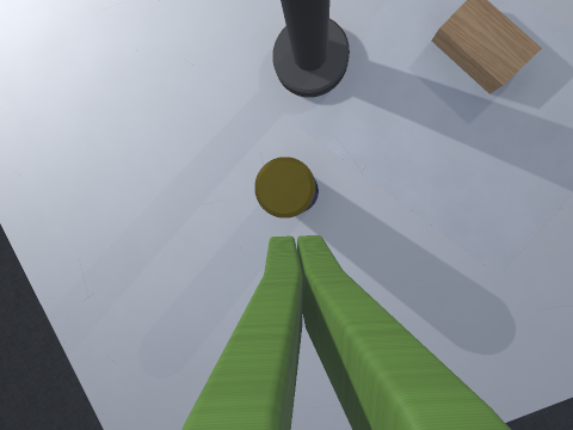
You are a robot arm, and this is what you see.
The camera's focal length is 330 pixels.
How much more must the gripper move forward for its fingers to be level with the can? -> About 16.1 cm
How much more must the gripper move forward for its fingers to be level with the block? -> About 26.6 cm
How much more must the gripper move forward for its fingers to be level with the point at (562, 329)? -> About 19.6 cm
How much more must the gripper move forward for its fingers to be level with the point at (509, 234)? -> About 23.3 cm
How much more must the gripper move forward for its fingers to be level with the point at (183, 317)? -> About 27.2 cm
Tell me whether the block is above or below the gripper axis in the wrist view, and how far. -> 12.2 cm up
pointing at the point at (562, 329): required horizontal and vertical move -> 32.5 cm to the right, 18.2 cm down
